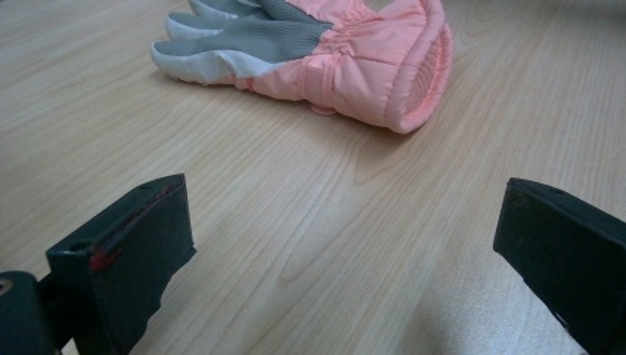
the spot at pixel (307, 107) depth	19.6 cm
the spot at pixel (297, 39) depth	18.2 cm
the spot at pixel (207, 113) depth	19.8 cm
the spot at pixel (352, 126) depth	18.2 cm
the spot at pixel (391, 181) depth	15.3 cm
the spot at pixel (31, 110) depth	21.1 cm
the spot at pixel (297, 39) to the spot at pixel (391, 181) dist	9.7 cm
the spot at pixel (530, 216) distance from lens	7.8 cm
